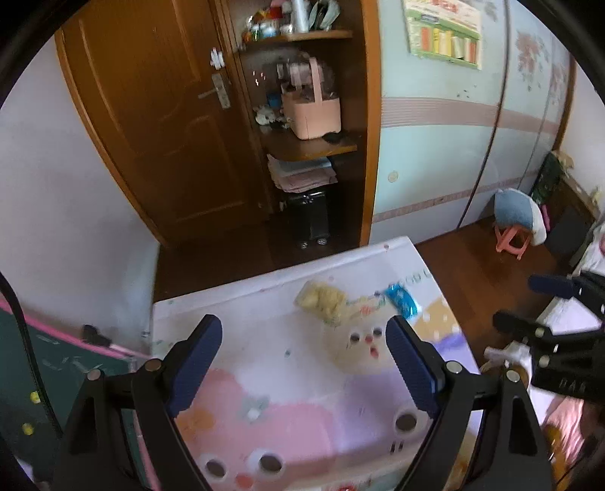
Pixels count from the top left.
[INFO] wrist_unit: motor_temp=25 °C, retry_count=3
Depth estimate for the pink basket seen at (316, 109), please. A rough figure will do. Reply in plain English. In camera coordinates, the pink basket seen at (316, 109) has a depth of 705 mm.
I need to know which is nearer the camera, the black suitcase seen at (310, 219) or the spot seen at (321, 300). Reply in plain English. Between the black suitcase seen at (310, 219) and the spot seen at (321, 300), the one closer to the camera is the spot seen at (321, 300).
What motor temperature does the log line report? 25 °C
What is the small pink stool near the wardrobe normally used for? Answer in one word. Sitting
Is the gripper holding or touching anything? No, the gripper's jaws are open and not holding anything.
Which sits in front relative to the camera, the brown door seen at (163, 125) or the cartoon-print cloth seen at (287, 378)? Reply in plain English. Of the cartoon-print cloth seen at (287, 378) and the brown door seen at (163, 125), the one nearer the lens is the cartoon-print cloth.
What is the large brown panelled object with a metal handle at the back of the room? It is a closed wooden door.
